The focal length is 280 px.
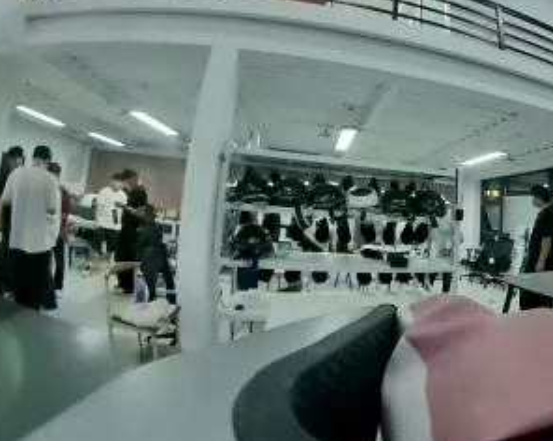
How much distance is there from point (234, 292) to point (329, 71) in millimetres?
2186

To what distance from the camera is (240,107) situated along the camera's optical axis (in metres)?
4.326

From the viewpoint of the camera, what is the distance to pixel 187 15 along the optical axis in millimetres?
2129

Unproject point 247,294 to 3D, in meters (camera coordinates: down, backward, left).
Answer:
(0.681, -2.792, 0.281)

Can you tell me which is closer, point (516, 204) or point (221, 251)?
point (221, 251)

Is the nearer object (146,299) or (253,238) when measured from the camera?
(146,299)

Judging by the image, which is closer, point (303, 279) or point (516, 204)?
point (303, 279)

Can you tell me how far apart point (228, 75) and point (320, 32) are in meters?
0.812

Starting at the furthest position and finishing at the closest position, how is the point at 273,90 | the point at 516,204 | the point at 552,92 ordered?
the point at 516,204
the point at 273,90
the point at 552,92

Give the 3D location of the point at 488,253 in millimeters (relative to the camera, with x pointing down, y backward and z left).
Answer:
(907, -4974, -4403)

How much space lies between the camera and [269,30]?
6.733 ft

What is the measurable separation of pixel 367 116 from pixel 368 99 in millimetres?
334

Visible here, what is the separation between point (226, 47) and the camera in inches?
82.68

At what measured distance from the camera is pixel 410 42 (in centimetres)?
183.9

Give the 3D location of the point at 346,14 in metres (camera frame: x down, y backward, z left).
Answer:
(-1.649, -1.872, -0.444)

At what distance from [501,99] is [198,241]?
288.2 centimetres

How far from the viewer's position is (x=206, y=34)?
2.117m

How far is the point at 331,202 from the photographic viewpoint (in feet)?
7.208

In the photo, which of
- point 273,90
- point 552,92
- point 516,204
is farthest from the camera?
point 516,204

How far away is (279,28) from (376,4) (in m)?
1.088

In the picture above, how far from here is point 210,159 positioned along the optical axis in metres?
2.143

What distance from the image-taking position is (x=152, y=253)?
2873mm

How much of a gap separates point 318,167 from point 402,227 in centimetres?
108.2
